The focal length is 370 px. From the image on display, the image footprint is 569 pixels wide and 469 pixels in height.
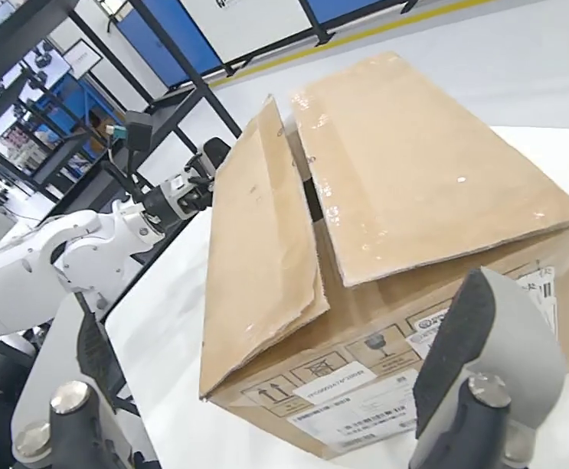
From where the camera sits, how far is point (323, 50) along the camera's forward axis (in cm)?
279.3

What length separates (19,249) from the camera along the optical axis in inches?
18.58

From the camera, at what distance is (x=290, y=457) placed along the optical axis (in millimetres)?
345

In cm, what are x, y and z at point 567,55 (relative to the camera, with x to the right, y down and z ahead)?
(110.1, -70.1, 141.9)

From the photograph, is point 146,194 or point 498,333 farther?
point 146,194

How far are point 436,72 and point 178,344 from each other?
1.835 metres

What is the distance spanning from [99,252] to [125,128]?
0.161m

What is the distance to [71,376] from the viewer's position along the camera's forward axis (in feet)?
0.275

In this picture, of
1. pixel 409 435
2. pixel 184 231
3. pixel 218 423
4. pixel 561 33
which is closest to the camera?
pixel 409 435

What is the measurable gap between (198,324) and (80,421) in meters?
0.509

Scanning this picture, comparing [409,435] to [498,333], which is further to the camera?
[409,435]

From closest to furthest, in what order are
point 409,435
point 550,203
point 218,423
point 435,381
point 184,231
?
point 435,381 < point 550,203 < point 409,435 < point 218,423 < point 184,231

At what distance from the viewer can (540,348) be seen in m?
0.078

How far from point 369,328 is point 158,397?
0.408m

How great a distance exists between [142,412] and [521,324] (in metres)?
0.535

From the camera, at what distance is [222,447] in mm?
393

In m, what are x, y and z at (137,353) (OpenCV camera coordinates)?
(-0.242, 0.195, 0.594)

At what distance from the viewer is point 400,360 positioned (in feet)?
0.747

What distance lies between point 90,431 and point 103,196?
2.722 ft

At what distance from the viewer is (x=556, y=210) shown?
0.556ft

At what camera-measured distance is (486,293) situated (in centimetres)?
8.8

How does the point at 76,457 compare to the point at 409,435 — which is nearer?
the point at 76,457

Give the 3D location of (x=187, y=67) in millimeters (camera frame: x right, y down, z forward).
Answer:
(-237, -392, 888)
